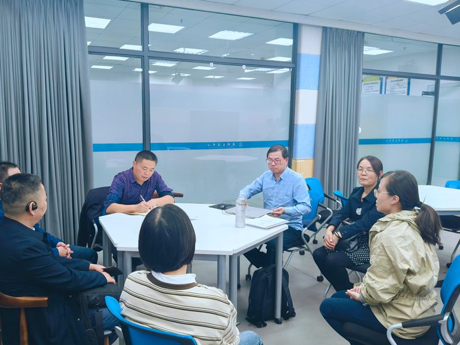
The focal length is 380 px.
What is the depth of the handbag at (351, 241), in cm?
299.2
